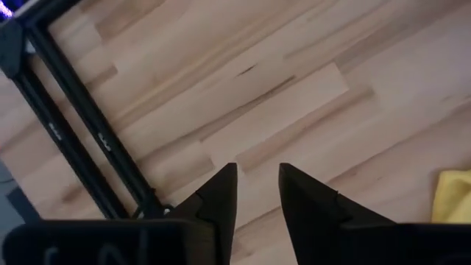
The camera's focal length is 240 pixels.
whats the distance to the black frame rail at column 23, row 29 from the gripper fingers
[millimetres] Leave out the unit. 395
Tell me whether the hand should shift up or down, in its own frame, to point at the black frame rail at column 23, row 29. up
